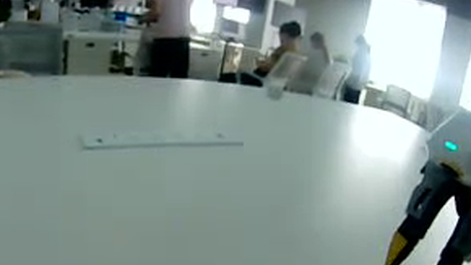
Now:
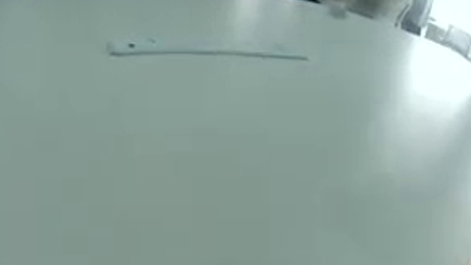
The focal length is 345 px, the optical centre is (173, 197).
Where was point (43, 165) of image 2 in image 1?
[46, 232]
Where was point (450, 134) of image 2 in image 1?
[373, 187]
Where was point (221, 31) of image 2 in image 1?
[173, 121]
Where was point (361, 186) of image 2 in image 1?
[287, 236]
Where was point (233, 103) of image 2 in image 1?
[184, 184]
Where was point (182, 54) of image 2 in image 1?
[141, 145]
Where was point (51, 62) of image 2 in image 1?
[35, 152]
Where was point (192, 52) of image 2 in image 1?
[149, 143]
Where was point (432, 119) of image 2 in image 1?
[356, 178]
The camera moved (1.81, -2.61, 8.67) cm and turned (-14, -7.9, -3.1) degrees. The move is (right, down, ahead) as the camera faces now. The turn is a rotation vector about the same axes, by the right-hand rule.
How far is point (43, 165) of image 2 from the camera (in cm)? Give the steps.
In image 1: (46, 232)
Lens distortion: too large to triangulate
Depth ≈ 23.7 cm
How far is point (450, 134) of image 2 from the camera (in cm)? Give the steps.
In image 1: (373, 187)
Lens distortion: too large to triangulate
Depth ≈ 38.3 cm
